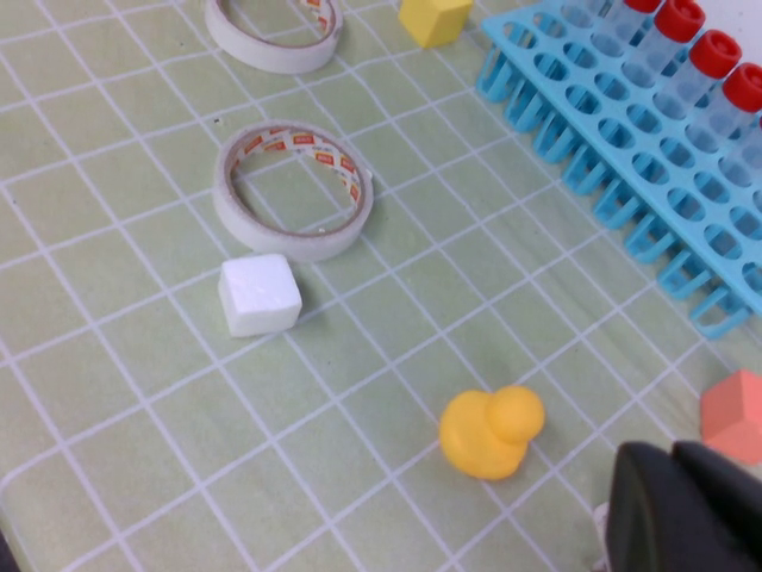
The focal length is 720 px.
Which image half, left or right, should the arm drop a lid in so it shares a side with the orange cube at column 731, row 405? Right
A mislabeled point sits on the tape roll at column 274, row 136 although it was supposed to mark the orange cube at column 731, row 405. Is the mistake an offset to the right or left? Left
Seen from the reverse side of a transparent slide of this photo, which side of the duck is the tape roll on: left or right? Right
Is there more horizontal room between the blue test tube rack at column 692, row 223 and the left edge of the photo than between it and the right edge? Yes
If the camera rolled a full turn around its lens axis, which side of the image would the blue test tube rack at column 692, row 223 be on, left or right? Right
Viewed upside down, would the tape roll look higher in the photo than the duck? No
